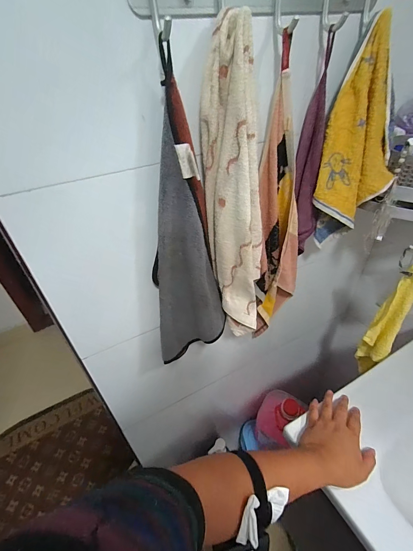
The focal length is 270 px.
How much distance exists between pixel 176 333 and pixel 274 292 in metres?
0.223

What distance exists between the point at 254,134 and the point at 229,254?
0.546 ft

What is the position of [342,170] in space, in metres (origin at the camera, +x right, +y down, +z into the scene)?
(0.231, -0.179, 0.462)

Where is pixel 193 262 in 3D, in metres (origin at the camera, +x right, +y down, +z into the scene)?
(-0.020, -0.019, 0.413)

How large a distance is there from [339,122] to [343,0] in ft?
0.481

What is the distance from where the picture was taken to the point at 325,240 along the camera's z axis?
0.557 m

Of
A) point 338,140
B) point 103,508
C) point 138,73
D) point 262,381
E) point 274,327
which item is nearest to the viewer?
point 103,508

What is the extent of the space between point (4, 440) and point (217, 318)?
4.627ft

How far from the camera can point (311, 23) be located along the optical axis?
1.239 feet

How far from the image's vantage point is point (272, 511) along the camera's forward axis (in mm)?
346

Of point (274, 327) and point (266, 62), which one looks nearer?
point (266, 62)

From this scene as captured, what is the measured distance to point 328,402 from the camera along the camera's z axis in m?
0.517

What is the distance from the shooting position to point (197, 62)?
0.330 meters

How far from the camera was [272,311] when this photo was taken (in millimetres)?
622

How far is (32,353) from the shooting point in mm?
1812

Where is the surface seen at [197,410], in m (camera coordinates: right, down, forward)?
(-0.030, 0.460, 0.928)

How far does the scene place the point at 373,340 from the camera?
0.646 metres

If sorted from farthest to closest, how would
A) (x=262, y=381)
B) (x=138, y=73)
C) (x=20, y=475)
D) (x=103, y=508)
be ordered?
(x=20, y=475) → (x=262, y=381) → (x=138, y=73) → (x=103, y=508)

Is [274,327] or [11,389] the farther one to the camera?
[11,389]

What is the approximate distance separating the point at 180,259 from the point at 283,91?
27.4 cm

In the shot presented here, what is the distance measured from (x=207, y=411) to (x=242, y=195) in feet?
2.702

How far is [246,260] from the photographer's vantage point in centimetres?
41.3

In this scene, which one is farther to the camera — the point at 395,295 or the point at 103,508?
the point at 395,295
